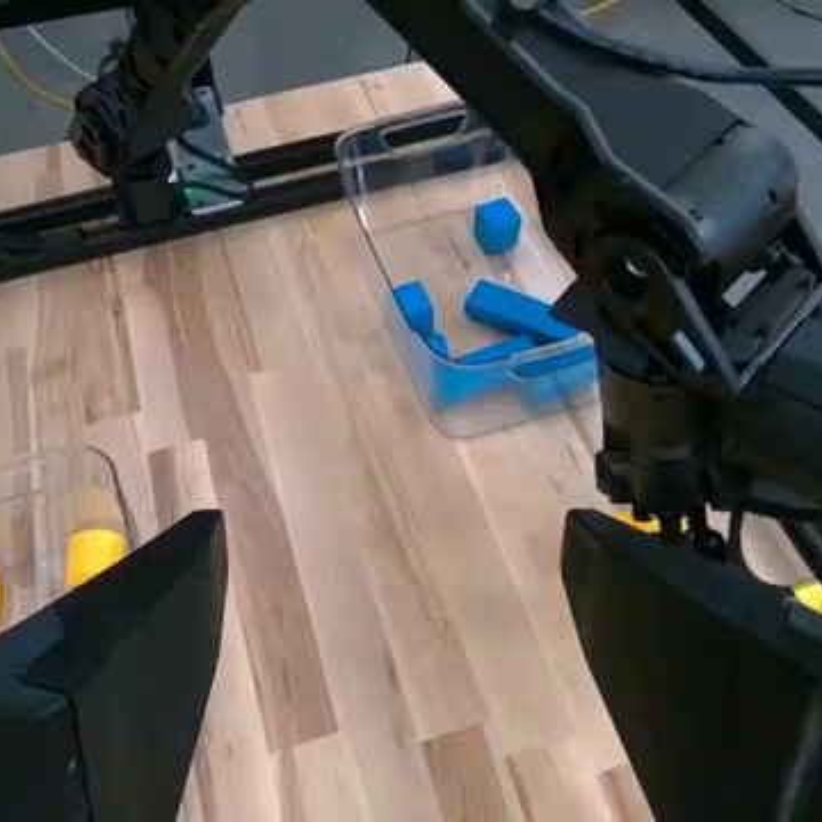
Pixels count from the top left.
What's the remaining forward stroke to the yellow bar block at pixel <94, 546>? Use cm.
33.6 cm
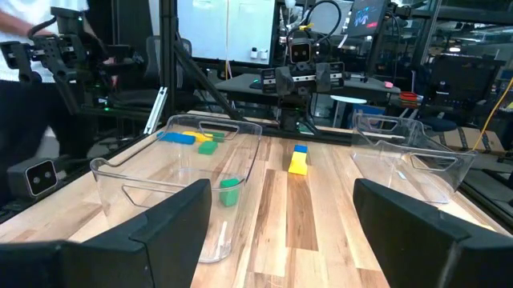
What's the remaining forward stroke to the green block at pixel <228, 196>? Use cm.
25.4 cm
